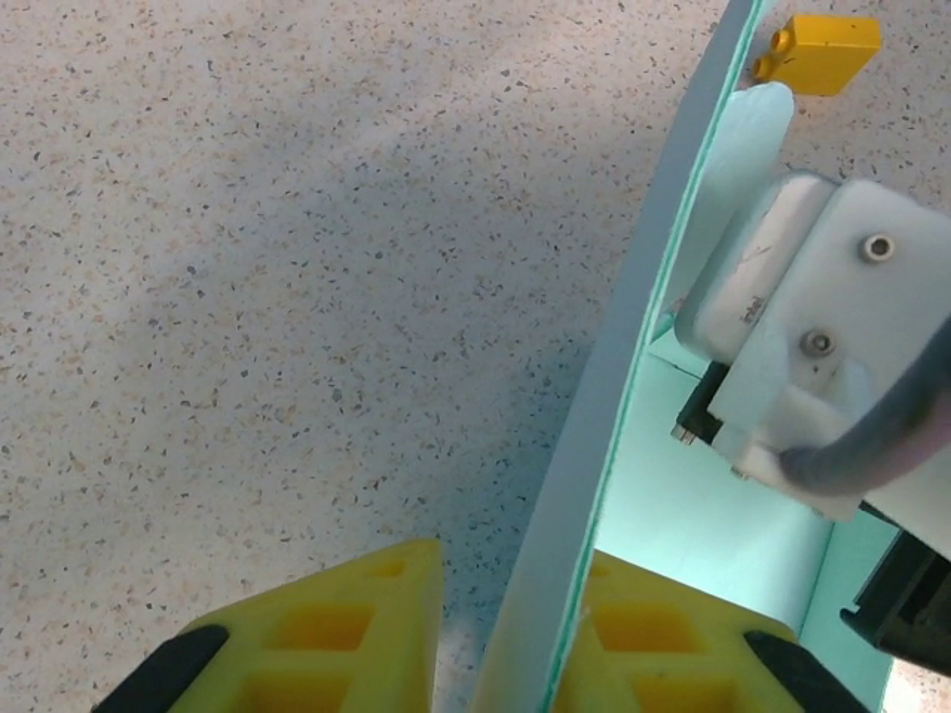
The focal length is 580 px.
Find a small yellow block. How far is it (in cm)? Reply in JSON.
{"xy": [818, 52], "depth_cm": 25.3}
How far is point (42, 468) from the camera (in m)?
0.224
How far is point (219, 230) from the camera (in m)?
0.250
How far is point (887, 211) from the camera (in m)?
0.104
